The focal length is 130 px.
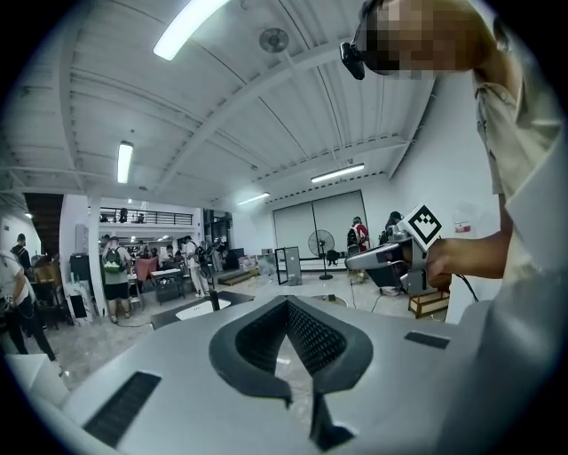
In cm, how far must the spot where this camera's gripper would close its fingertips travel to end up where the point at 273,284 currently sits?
395.4

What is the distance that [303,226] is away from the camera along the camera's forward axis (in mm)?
5014

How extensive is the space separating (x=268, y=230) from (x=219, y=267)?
2522mm

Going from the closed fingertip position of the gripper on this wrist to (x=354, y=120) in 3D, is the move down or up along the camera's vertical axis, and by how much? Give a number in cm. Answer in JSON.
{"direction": "up", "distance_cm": 174.0}

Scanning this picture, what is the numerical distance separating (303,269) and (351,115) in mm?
4651

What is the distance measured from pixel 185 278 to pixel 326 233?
14.634 feet

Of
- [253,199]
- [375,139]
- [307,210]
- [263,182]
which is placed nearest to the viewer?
[375,139]

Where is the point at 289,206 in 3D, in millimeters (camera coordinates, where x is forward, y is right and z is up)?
(5235, 220, 887)

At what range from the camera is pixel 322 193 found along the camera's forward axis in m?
4.522

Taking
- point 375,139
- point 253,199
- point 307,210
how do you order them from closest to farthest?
point 375,139
point 253,199
point 307,210

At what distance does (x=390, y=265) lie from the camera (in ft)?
0.659

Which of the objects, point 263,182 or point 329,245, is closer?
point 263,182

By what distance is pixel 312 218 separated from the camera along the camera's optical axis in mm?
4846

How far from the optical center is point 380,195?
364.3 cm

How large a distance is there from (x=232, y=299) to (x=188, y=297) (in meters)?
2.926

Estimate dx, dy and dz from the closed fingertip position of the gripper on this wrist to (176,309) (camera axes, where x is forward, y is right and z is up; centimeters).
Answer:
(77.4, -96.2, -66.1)

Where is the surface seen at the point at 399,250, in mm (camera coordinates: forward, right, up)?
(190, 203, -37)

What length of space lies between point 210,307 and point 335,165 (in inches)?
141.96

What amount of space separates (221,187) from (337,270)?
4.464 m

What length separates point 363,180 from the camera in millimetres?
3853

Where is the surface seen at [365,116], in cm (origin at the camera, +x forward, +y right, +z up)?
(150.2, 123.9, 171.9)

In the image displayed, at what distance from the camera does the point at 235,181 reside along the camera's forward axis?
3.310 metres

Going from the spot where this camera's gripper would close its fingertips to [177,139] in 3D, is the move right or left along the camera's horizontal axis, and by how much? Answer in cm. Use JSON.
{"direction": "left", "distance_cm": 161.6}

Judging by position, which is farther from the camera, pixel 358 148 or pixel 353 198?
pixel 353 198

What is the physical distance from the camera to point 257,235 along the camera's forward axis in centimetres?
570.5

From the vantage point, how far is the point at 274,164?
9.140 feet

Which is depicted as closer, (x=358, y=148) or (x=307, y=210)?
(x=358, y=148)
